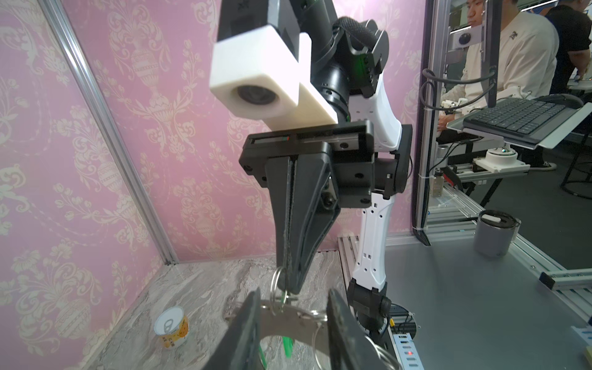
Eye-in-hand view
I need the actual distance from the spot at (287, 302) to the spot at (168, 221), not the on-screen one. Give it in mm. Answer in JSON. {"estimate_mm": 891}
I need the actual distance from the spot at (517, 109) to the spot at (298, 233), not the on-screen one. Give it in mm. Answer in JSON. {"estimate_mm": 768}
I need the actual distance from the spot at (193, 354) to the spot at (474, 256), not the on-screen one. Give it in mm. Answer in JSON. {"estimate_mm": 853}
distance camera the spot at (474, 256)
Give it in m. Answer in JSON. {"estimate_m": 0.64}
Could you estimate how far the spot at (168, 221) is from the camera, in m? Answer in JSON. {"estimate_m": 0.85}
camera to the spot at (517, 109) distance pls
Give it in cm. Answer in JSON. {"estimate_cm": 56}
